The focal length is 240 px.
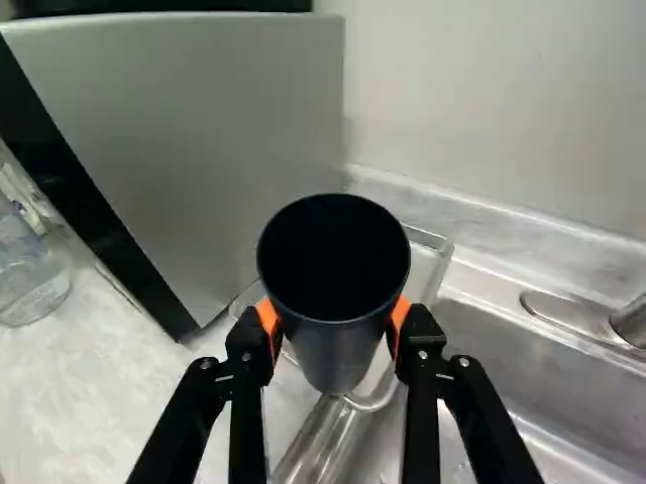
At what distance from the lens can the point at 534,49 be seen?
280 mm

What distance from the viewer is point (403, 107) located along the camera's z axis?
1.292 feet

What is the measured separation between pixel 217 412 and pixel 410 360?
0.324ft

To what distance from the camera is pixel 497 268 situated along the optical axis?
402mm

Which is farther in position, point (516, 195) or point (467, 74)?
point (516, 195)

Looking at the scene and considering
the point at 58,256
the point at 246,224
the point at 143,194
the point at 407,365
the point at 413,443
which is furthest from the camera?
the point at 58,256

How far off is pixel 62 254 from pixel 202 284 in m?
0.398

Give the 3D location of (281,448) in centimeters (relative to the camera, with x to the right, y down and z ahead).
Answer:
(-5.2, 19.6, 23.6)

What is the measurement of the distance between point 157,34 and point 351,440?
0.376 m

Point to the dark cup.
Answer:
[335, 347]

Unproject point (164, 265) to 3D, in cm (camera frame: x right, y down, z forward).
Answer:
(-16.2, 1.3, 22.8)

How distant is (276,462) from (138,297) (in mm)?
205

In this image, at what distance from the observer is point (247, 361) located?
11.7cm

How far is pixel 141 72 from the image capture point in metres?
0.157

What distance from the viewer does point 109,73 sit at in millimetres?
144

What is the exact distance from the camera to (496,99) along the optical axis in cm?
32.7

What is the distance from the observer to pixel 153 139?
0.585ft

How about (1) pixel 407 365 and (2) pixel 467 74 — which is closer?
(1) pixel 407 365
